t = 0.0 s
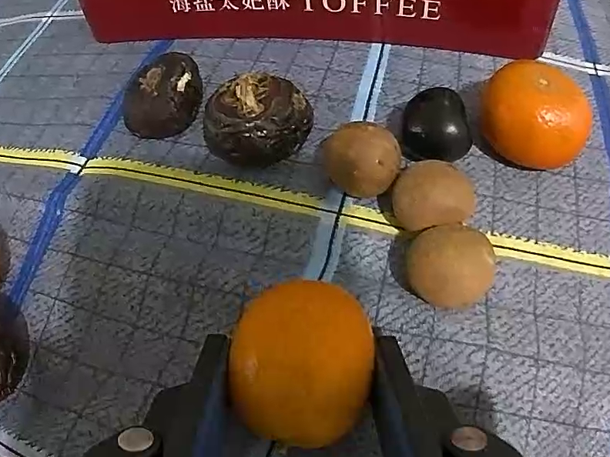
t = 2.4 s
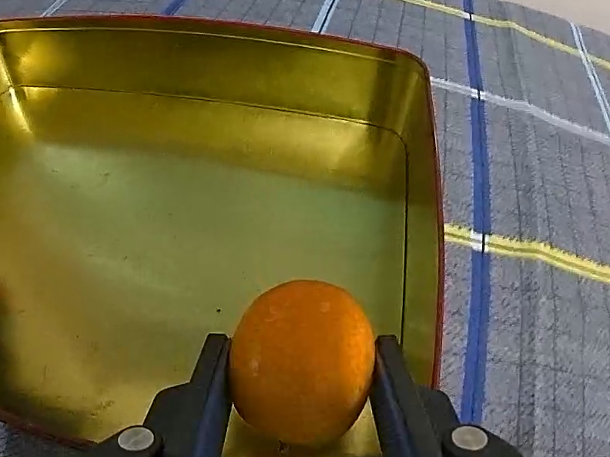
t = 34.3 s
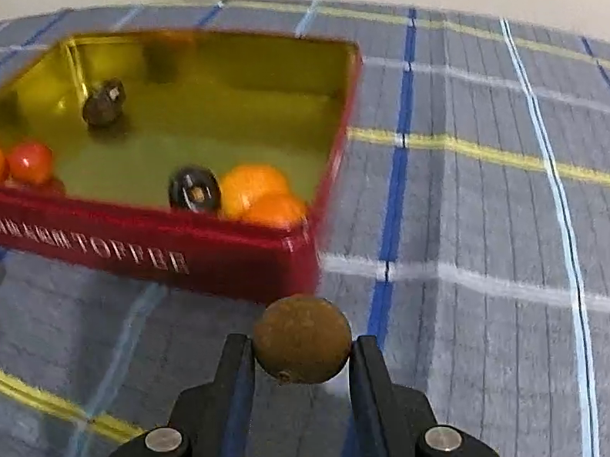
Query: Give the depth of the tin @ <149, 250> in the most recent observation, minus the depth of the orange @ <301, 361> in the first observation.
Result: 10.1 cm.
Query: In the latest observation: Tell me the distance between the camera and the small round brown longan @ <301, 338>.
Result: Approx. 11.2 cm.
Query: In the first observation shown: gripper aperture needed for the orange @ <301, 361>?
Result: Approx. 3.3 cm.
